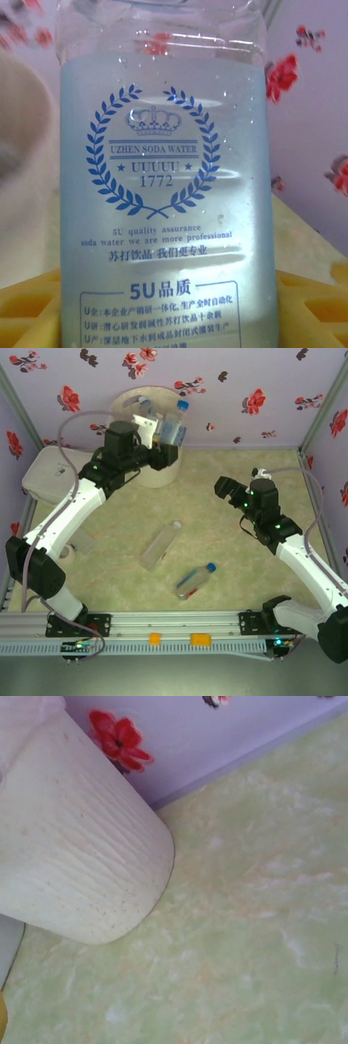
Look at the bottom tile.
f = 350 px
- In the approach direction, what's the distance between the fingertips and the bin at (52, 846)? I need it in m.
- 0.240 metres.
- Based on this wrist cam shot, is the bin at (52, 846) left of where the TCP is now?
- Yes.
